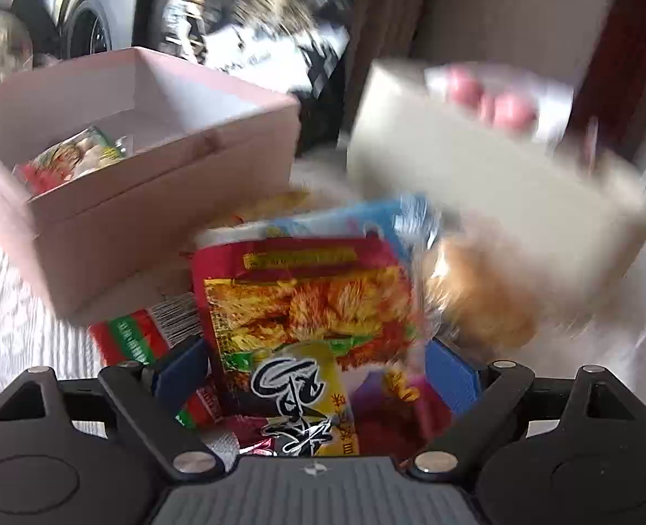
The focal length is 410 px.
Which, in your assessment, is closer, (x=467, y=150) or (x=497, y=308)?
(x=497, y=308)

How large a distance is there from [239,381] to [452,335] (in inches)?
3.92

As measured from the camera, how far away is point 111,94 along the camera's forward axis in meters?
0.32

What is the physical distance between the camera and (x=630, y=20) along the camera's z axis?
65.6 cm

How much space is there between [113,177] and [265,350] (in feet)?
0.32

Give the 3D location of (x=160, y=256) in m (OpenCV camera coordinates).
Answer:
(-0.088, -0.003, 0.209)

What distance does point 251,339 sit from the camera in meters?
0.15

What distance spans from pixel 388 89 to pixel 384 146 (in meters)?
0.04

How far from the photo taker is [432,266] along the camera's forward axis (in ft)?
0.60

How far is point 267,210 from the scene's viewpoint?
9.41 inches

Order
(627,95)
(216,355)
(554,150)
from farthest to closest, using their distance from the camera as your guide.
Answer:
(627,95) > (554,150) > (216,355)

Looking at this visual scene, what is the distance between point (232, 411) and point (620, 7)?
1147 mm

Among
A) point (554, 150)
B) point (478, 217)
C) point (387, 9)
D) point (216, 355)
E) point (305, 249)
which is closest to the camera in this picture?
point (216, 355)

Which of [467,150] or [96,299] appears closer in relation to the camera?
[96,299]

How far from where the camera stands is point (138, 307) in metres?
0.18

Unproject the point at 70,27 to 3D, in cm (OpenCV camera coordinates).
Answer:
(-72.5, -66.5, 86.1)

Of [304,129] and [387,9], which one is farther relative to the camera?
[387,9]

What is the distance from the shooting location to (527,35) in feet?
1.82

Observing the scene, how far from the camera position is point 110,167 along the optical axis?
153 millimetres

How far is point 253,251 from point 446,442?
0.391 feet

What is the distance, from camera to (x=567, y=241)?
22.5 centimetres

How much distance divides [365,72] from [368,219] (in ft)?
1.50

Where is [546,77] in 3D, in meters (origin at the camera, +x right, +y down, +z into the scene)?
(0.390, -0.316, 0.581)
